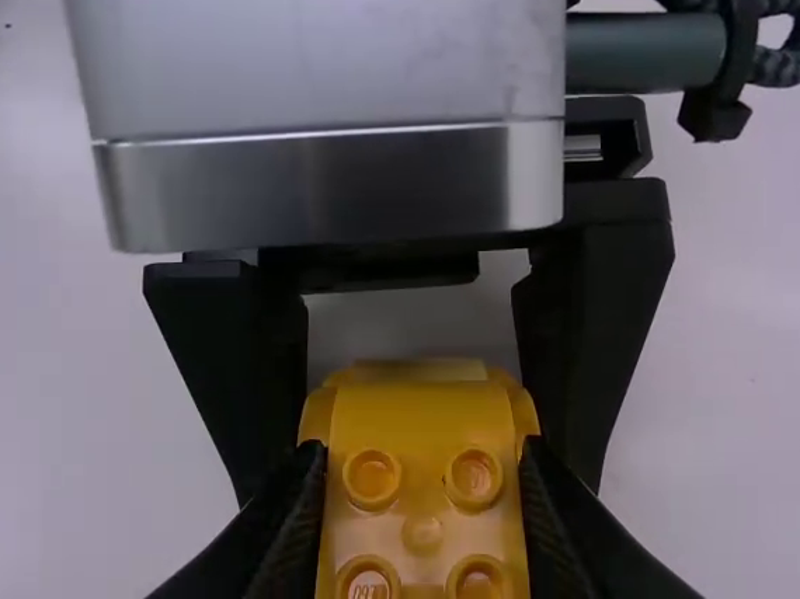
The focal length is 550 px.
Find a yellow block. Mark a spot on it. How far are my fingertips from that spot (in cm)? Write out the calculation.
Where the fingertips would meet: at (426, 470), depth ≈ 9.5 cm
Yellow block: at (423, 436), depth ≈ 9.1 cm
Forward = object depth - fingertip depth = 9.1 - 9.5 = -0.4 cm
Right of the fingertips ≈ -0.1 cm
Down from the fingertips ≈ -0.7 cm
Straight-line distance = sqrt(forward^2 + right^2 + down^2) = sqrt((-0.4)^2 + (-0.1)^2 + (-0.7)^2) = 0.8 cm
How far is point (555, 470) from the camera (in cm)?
7.8
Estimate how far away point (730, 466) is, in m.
0.15
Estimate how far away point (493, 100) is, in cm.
6.8
